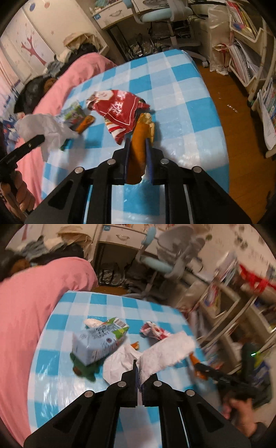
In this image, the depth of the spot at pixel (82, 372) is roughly 159 millimeters.
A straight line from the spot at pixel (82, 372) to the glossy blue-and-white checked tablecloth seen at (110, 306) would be 221 millimeters long.
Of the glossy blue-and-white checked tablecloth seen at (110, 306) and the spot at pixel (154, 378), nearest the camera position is the spot at pixel (154, 378).
